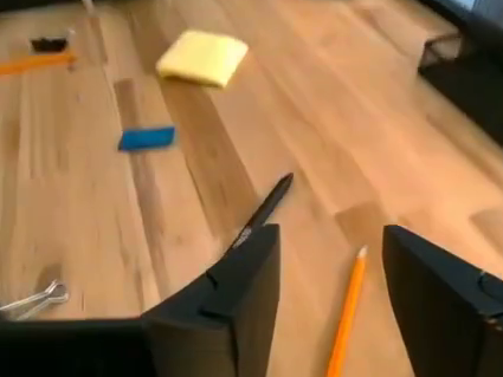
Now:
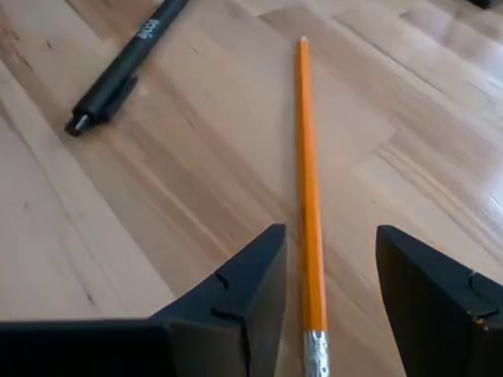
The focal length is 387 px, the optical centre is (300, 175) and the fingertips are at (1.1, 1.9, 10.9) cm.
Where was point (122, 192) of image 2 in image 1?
out of view
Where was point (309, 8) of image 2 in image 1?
[381, 204]
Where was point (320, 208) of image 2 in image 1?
out of view
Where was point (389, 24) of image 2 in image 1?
[457, 228]
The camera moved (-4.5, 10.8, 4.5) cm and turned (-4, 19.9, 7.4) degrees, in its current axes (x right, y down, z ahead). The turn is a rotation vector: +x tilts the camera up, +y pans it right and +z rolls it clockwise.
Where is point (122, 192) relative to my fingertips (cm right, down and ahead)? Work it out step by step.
In image 1: out of view, so can't triangulate
Estimated depth ≈ 13.6 cm
Right of the camera = (x - centre x) · depth / focal length = (122 - 300) · 13.6 / 387 = -6.3 cm
Down from the camera = (y - centre y) · depth / focal length = (192 - 175) · 13.6 / 387 = 0.6 cm
From the fingertips = (right, down, depth) - fingertips = (-6.3, 0.6, 13.6) - (1.1, 1.9, 10.9) = (-7.4, -1.3, 2.7) cm
Between the fingers? no
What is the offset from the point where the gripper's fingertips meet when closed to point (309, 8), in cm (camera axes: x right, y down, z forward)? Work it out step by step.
In image 1: (381, 204)
Lens distortion: small
Corrected for the turn = (381, 204) rotated by (4, -19.9, -7.4) degrees = (247, 175)
Parallax in y = 175 - 8 = 167 px
Pixels from centre = 175 - 175 = 0 px
Depth = (focal length · move down - pixels from centre · move ahead) / parallax = (387 · 10.8 - 0 · 4.5) / 167 = (4179.6 - 0) / 167 = 4179.6 / 167 = 25.0 cm
Right of the camera = (x - centre x) · depth / focal length = (309 - 300) · 25.0 / 387 = 0.6 cm
Down from the camera = (y - centre y) · depth / focal length = (8 - 175) · 25.0 / 387 = -10.8 cm
From the fingertips = (right, down, depth) - fingertips = (0.6, -10.8, 25.0) - (1.1, 1.9, 10.9) = (-0.5, -12.7, 14.1) cm
Between the fingers? no
